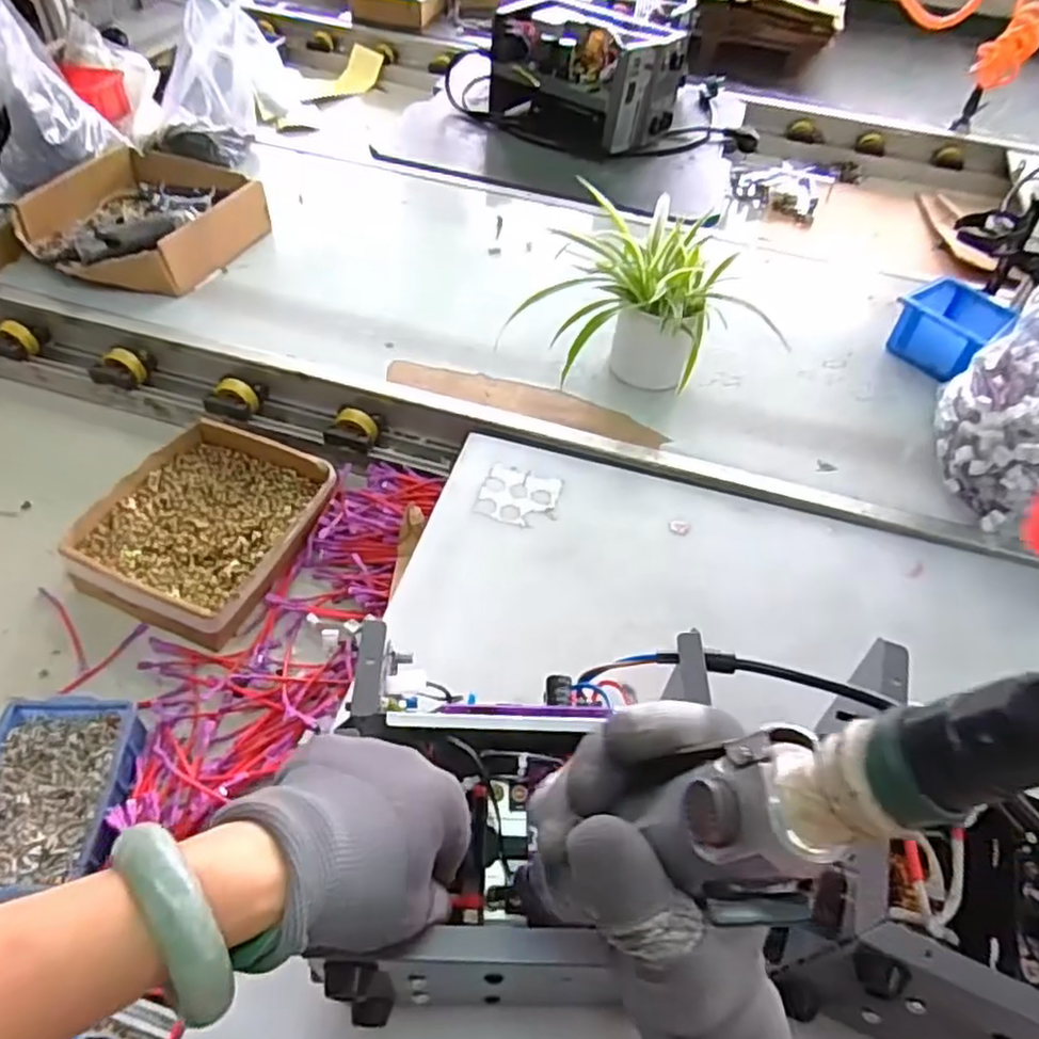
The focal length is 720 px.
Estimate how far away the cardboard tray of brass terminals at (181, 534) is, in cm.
73.0
